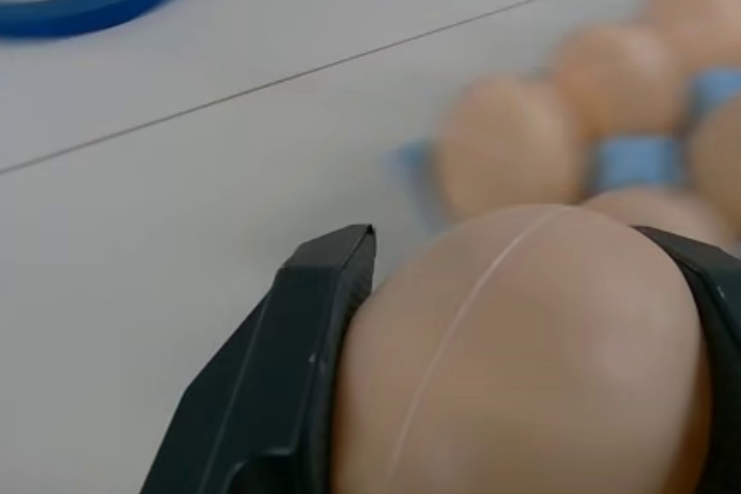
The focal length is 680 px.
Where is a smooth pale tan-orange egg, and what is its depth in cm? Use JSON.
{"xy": [524, 409], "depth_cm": 6.3}
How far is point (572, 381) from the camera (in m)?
0.064
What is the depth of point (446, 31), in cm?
27.7
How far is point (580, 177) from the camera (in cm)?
17.3
